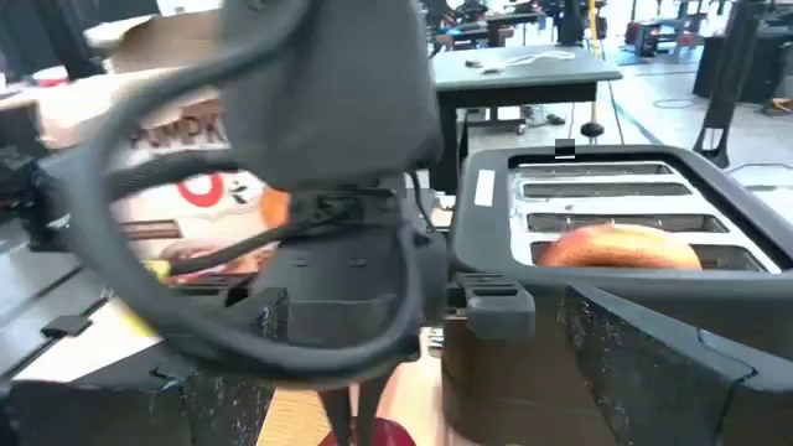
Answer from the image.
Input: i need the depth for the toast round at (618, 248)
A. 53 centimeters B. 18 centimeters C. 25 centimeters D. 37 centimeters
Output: C.
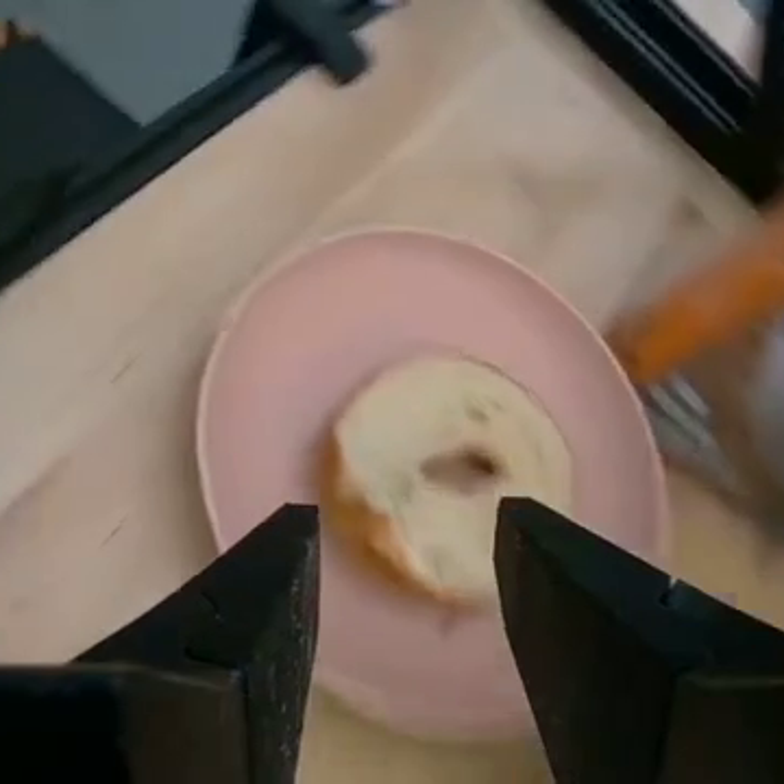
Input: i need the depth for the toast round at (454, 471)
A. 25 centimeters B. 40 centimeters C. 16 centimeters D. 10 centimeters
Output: A.
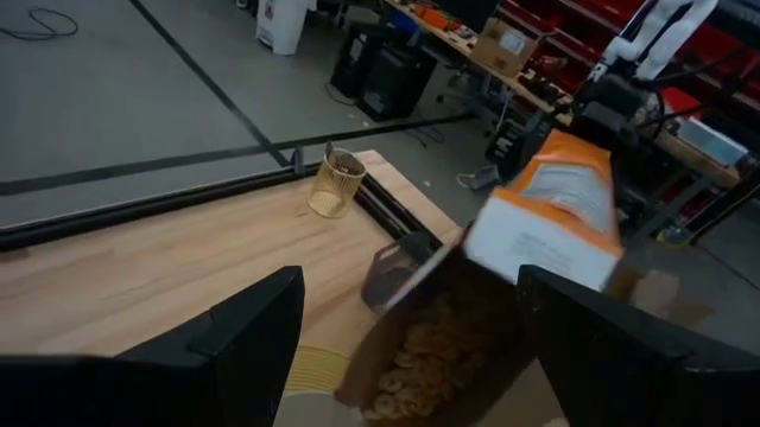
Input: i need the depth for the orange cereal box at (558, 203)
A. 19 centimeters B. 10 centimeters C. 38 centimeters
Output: A.
